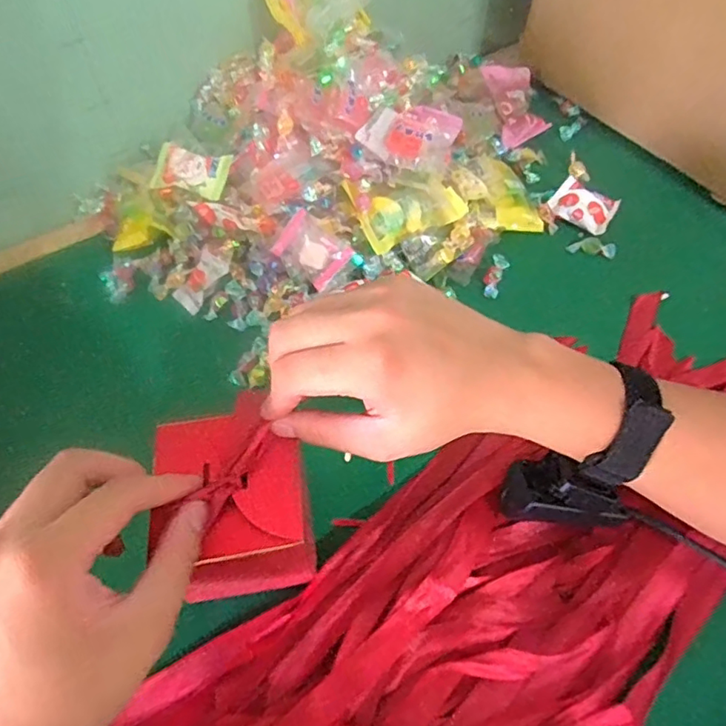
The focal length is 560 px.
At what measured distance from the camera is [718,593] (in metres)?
0.333

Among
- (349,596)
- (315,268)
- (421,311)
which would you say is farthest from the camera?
(315,268)

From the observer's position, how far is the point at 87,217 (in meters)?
0.529

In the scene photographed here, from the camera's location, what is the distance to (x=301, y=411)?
0.294 meters

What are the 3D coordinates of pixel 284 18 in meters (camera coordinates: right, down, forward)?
(-0.067, -0.294, 0.481)

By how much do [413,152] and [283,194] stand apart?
0.109 metres

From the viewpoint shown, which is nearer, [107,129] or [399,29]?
[107,129]

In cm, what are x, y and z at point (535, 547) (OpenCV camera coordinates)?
(10.4, 11.1, 34.0)

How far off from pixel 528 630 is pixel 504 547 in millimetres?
46

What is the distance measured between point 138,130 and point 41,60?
87 mm

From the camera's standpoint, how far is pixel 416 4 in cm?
59.9

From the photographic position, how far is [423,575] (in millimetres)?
322

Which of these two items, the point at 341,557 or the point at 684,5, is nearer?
the point at 341,557

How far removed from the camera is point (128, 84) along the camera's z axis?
49.1 cm

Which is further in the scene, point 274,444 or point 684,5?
point 684,5

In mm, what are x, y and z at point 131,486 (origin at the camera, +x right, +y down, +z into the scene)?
(-109, 58, 266)

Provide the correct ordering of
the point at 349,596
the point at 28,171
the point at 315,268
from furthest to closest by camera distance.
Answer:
the point at 28,171 > the point at 315,268 > the point at 349,596

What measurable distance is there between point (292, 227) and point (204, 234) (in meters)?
0.092

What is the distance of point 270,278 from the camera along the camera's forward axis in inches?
18.91

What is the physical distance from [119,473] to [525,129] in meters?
0.518

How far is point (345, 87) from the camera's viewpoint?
0.459 metres

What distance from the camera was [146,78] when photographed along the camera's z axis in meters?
0.494

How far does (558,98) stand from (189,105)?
399 mm
